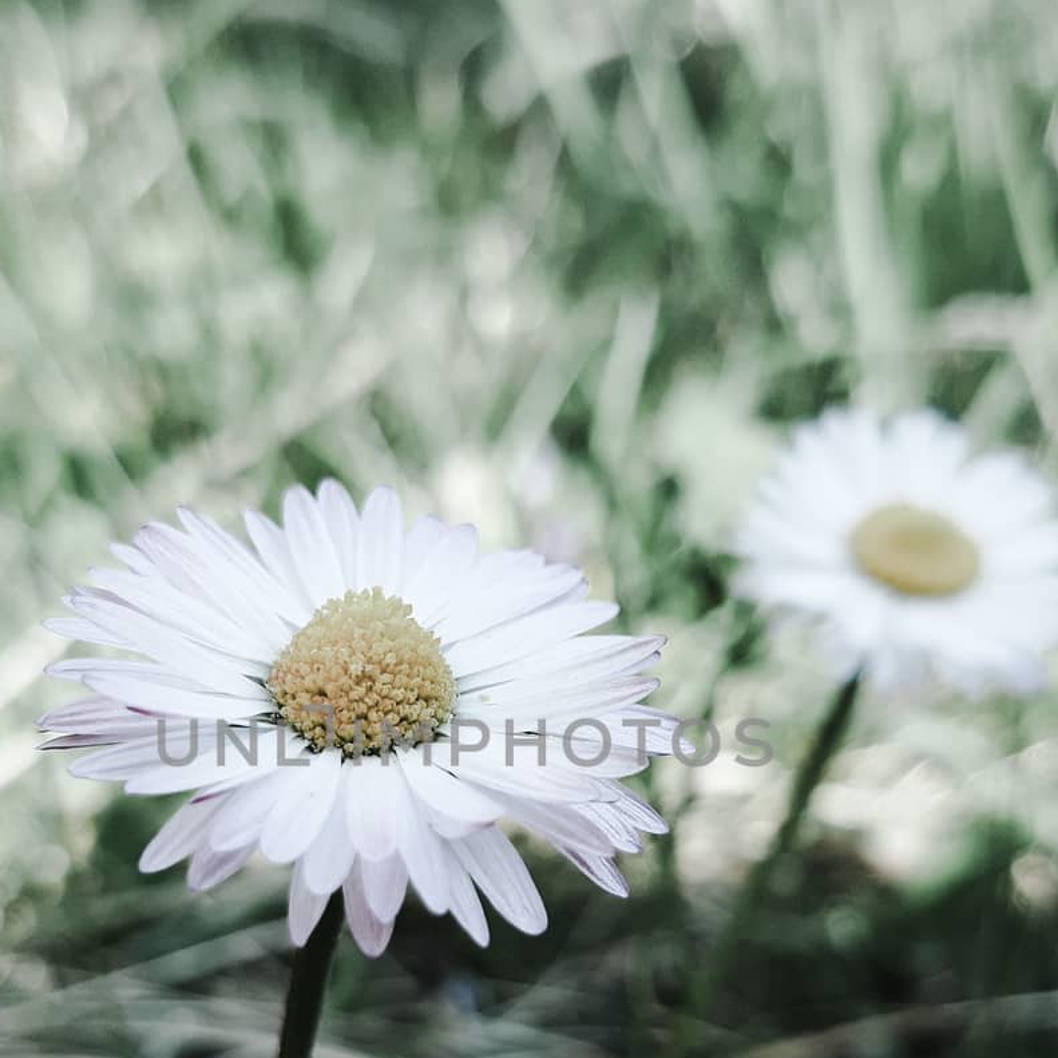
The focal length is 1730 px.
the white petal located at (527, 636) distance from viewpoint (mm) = 68
